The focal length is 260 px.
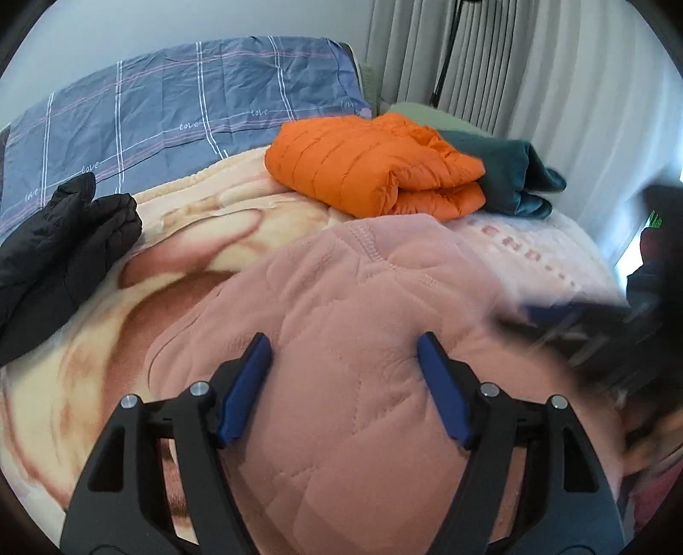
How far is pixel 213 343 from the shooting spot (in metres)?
0.115

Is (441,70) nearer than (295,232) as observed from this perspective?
No

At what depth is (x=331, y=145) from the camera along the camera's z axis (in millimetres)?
314

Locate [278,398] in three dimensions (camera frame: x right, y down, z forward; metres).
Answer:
(-0.024, 0.049, 0.091)

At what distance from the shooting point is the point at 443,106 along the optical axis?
3.226ft

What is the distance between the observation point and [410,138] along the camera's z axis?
0.331 metres

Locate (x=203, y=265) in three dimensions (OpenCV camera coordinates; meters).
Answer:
(-0.133, -0.005, 0.229)

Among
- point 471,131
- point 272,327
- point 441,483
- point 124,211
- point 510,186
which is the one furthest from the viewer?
point 471,131

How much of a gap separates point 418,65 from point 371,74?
249 millimetres

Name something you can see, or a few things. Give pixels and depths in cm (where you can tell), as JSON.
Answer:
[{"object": "pink fleece", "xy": [342, 308], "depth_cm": 12.0}, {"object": "black jacket", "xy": [55, 256]}, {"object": "teal garment", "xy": [512, 174], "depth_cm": 30.4}, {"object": "orange jacket", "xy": [367, 170], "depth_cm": 25.5}]

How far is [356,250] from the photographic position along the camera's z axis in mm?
141

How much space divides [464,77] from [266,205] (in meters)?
1.076

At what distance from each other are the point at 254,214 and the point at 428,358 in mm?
272

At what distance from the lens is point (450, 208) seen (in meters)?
0.308

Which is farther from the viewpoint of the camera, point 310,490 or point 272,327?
point 272,327

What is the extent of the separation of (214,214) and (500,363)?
16.63 inches

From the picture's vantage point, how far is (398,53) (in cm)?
100.8

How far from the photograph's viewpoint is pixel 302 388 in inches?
3.74
